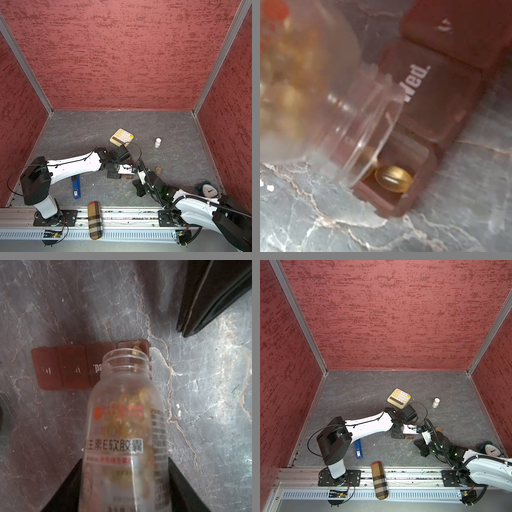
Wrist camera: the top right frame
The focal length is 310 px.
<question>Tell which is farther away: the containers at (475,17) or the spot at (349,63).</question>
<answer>The containers at (475,17).</answer>
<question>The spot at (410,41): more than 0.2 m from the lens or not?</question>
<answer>No.</answer>
